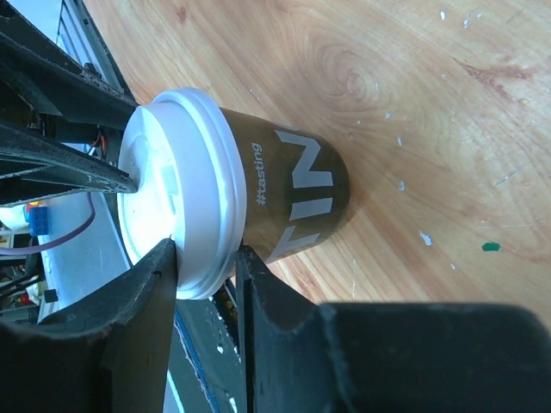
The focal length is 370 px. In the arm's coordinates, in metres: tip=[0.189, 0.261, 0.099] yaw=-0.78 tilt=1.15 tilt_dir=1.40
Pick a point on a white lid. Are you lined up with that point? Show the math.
White lid: at (178, 157)
Spot straight below the gripper: (311, 236)
Gap right in the picture: about 0.012 m, after correcting for the viewing angle (in raw pixels, the point is left of the landing spot)
Gap up in the picture: about 0.035 m
Picture right, in the arm's axes = (cos(yaw), sin(yaw)) = (cos(-0.78), sin(-0.78)) = (0.711, -0.703)
Picture up, in the arm's axes = (-sin(yaw), cos(yaw)) = (0.703, 0.711)
Move = gap right * picture right + gap up * picture up = 0.012 * (0.711, -0.703) + 0.035 * (0.703, 0.711) = (0.033, 0.016) m
Goal = tip + move = (0.189, 0.261) + (0.033, 0.016) = (0.222, 0.277) m
Length of the move = sqrt(0.033^2 + 0.016^2) = 0.037 m
Lined up (within 0.02 m)? 0.037 >= 0.02, so no
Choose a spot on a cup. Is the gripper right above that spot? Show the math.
Cup: at (239, 176)
Spot straight below the gripper: (311, 236)
Gap right in the picture: about 0.024 m, after correcting for the viewing angle (in raw pixels, the point is left of the landing spot)
Gap up in the picture: about 0.028 m
Picture right, in the arm's axes = (cos(yaw), sin(yaw)) = (cos(-0.78), sin(-0.78)) = (0.711, -0.703)
Picture up, in the arm's axes = (-sin(yaw), cos(yaw)) = (0.703, 0.711)
Move = gap right * picture right + gap up * picture up = 0.024 * (0.711, -0.703) + 0.028 * (0.703, 0.711) = (0.037, 0.003) m
Goal = tip + move = (0.189, 0.261) + (0.037, 0.003) = (0.226, 0.264) m
Length of the move = sqrt(0.037^2 + 0.003^2) = 0.037 m
Lined up (within 0.02 m)? 0.037 >= 0.02, so no
